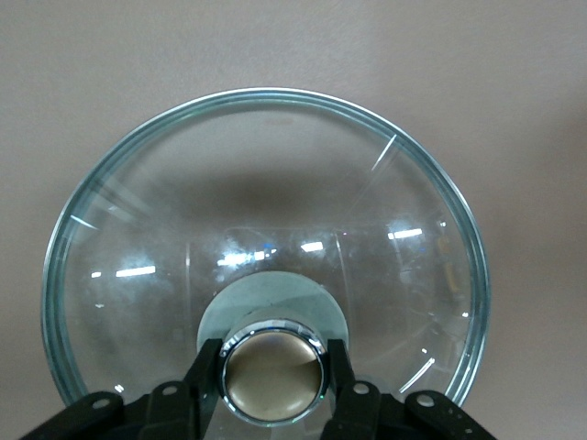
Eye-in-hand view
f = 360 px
(1) What's the depth of the lid located at (266, 203) in this frame? Roughly is fine. Reply in plain English.
Solution: About 196 millimeters from the camera.
(2) Out of the spot at pixel (47, 398) and the spot at pixel (158, 394), which is closer in? Reply in plain English.
Solution: I'd say the spot at pixel (158, 394).
(3) What's the depth to the spot at pixel (101, 254)? Roughly is fine. Reply in plain English.
Solution: 189 millimeters or so.
(4) What's the length of the vector from the spot at pixel (286, 14) to the lid located at (266, 203)? Roughly is fine. Reply in plain English.
Solution: Estimated: 101 millimeters.
(5) Under 100 millimeters from the camera, the spot at pixel (286, 14)?
Solution: no
(6) Between the spot at pixel (228, 110) and the spot at pixel (372, 72), what's the distance? Roughly is fine. Reply in plain English.
Solution: 84 millimeters
(7) In the actual world, the spot at pixel (96, 271) is how far from the spot at pixel (47, 398)? Roughly is fine. Reply in plain English.
Solution: 108 millimeters
